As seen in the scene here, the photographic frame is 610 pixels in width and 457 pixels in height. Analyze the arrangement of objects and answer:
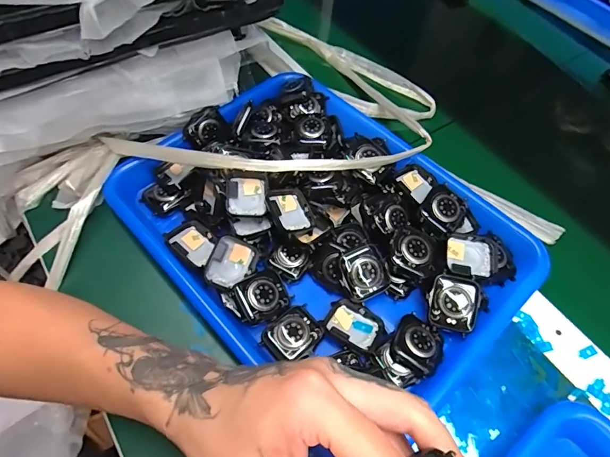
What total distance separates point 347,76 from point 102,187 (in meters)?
0.307

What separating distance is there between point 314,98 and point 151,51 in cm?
16.1

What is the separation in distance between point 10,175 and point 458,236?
0.411 meters

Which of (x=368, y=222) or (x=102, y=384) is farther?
(x=368, y=222)

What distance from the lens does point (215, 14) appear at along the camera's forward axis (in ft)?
1.113

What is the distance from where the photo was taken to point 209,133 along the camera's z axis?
15.69 inches

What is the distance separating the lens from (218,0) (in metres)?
0.332

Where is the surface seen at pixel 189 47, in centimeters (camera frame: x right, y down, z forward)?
(-10.4, -16.2, 35.7)

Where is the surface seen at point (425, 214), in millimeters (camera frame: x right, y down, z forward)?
(103, -12, 342)

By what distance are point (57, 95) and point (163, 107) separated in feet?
0.283

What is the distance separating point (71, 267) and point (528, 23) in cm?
73.9

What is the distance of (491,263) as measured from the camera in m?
0.330

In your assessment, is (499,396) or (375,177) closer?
(499,396)

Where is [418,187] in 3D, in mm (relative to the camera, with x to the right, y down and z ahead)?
(106, -38, 373)

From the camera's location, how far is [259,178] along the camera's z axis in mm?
359

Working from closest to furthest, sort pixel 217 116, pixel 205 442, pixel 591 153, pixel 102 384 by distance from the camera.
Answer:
pixel 205 442 → pixel 102 384 → pixel 217 116 → pixel 591 153

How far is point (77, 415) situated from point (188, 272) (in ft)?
2.016

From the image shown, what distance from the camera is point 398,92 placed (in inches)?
18.82

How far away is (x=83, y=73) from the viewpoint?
0.323 meters

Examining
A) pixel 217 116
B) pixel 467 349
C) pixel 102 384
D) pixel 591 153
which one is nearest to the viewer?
pixel 102 384

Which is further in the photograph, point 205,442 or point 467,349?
point 467,349

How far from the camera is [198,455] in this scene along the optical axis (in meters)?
0.188

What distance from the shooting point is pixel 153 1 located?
0.294 meters
